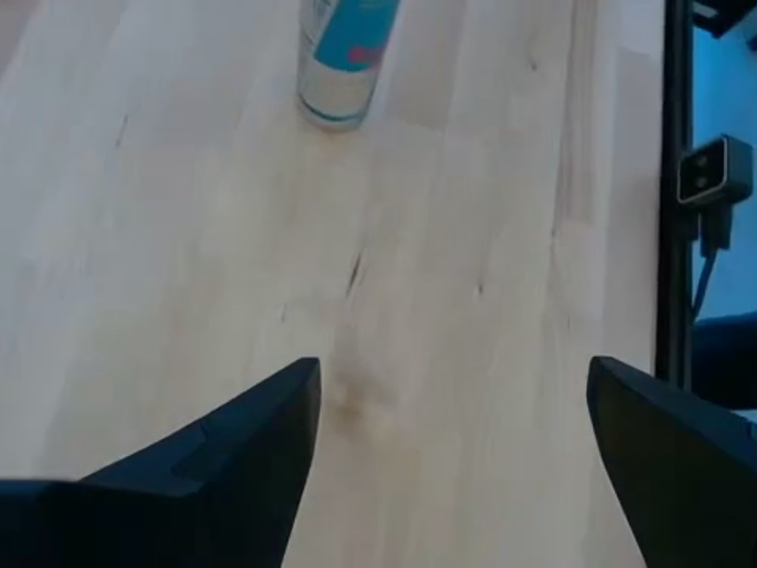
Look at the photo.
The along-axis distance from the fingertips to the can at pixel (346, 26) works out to 8.1 inches.
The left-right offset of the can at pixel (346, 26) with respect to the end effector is 1.6 inches left.
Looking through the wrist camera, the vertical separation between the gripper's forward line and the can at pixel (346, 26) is 3.7 inches up.
